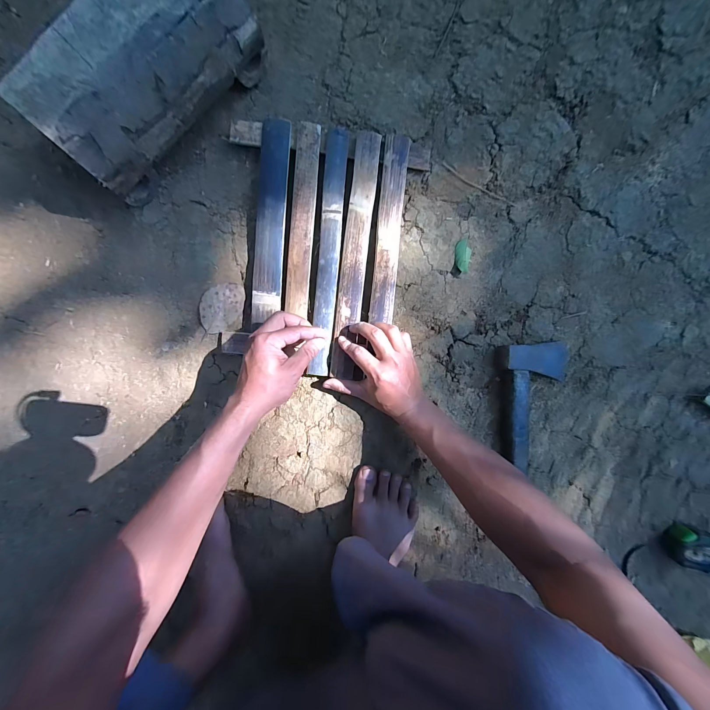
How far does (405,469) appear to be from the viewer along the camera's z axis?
49.8cm

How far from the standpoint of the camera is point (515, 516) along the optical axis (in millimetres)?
314

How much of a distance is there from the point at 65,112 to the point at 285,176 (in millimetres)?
238

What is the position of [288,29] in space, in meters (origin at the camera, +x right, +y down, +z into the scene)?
(-0.099, -0.481, 0.455)

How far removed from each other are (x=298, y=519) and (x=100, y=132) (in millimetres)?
573

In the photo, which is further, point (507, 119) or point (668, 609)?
point (668, 609)

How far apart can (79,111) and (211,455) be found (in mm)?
401

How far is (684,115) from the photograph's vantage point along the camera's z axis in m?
0.492

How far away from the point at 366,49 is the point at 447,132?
174 mm

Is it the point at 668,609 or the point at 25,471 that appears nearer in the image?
the point at 25,471

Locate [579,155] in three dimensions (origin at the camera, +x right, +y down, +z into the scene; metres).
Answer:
(0.355, -0.316, 0.486)

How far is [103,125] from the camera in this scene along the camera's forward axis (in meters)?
0.354

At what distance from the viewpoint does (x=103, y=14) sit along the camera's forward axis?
12.91 inches

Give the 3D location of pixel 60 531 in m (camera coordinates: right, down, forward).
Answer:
(-0.473, 0.283, 0.493)

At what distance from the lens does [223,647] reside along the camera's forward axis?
1.375 feet

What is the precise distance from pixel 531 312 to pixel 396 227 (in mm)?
258

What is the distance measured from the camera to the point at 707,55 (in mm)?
485

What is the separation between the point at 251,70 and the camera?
42.8 centimetres

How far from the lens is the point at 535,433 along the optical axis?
0.514 metres

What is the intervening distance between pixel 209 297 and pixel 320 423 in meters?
0.256

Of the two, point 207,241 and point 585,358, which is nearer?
point 207,241
